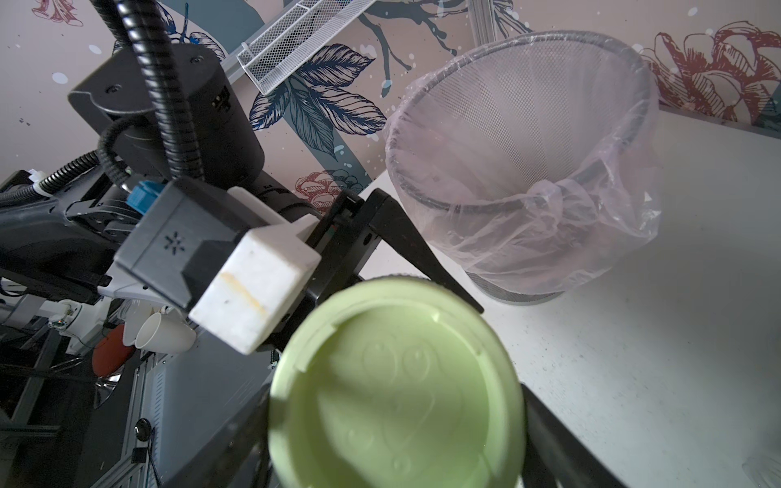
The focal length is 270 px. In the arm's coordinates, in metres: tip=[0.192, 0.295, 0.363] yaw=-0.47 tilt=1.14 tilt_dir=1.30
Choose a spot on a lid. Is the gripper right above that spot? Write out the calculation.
Lid: pixel (397, 397)
Spot straight below the gripper: (393, 397)
Error right in the picture ≈ 0.001 m
Error up in the picture ≈ 0.000 m
Picture right, in the arm's axes = (cos(yaw), sin(yaw)) = (cos(-0.47), sin(-0.47)) = (0.892, -0.453)
Picture up, in the arm's axes = (-sin(yaw), cos(yaw)) = (0.453, 0.892)
Move = error right × picture right + error up × picture up = 0.001 × (0.892, -0.453) + 0.000 × (0.453, 0.892) = (0.001, 0.000) m
Goal = tip + move = (0.192, 0.295) + (0.001, 0.000) = (0.193, 0.295) m
Distance to move = √(0.001² + 0.000²) = 0.001 m
Lined up (within 0.02 m)? 0.001 < 0.02, so yes
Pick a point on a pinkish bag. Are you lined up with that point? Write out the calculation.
Pinkish bag: pixel (525, 161)
Spot straight below the gripper: (393, 397)
Error right in the picture ≈ 0.120 m
Error up in the picture ≈ 0.335 m
Picture right, in the arm's axes = (cos(yaw), sin(yaw)) = (cos(-0.47), sin(-0.47)) = (0.892, -0.453)
Picture up, in the arm's axes = (-sin(yaw), cos(yaw)) = (0.453, 0.892)
Move = error right × picture right + error up × picture up = 0.120 × (0.892, -0.453) + 0.335 × (0.453, 0.892) = (0.259, 0.244) m
Goal = tip + move = (0.192, 0.295) + (0.259, 0.244) = (0.451, 0.539) m
Distance to move = √(0.259² + 0.244²) = 0.356 m
Lined up (within 0.02 m)? 0.356 ≥ 0.02, so no
